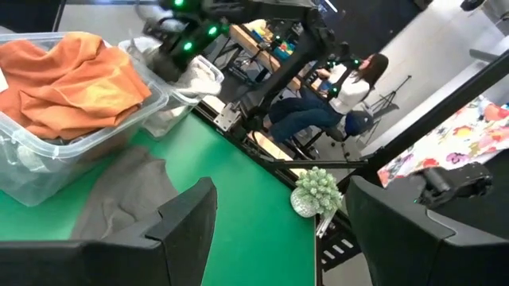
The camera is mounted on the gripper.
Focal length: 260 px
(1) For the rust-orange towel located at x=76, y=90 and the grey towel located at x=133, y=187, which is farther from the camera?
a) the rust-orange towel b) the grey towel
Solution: b
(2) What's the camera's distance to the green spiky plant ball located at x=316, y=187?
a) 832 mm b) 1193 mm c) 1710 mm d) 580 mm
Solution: a
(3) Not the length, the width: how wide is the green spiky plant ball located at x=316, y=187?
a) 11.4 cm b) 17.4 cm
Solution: a
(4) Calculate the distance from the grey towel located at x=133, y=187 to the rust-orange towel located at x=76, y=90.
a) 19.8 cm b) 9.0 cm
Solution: a
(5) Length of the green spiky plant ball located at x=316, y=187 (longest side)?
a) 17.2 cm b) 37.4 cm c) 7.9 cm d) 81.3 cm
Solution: a
